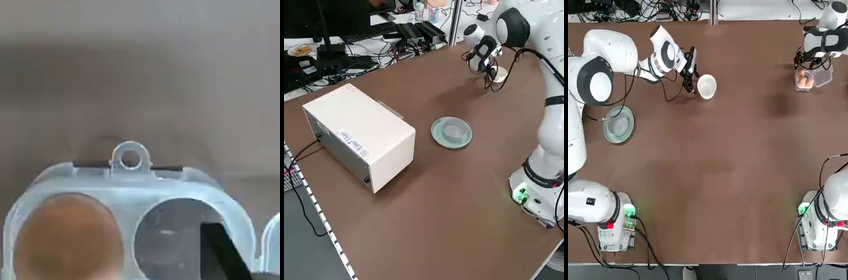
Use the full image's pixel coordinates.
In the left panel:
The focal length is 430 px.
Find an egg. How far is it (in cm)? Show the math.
Location: (68, 252)
Edge pixels: (13, 256), (123, 256)
Span in the image = 123 - 13 = 110 px
Real span ≈ 4.2 cm
Depth = focal length · real span / span in the image = 430 · 4.2 / 110 = 16.4 cm
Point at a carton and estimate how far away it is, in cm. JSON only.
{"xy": [128, 236], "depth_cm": 17.9}
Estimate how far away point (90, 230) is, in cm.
16.3
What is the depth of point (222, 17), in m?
0.20
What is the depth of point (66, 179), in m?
0.18
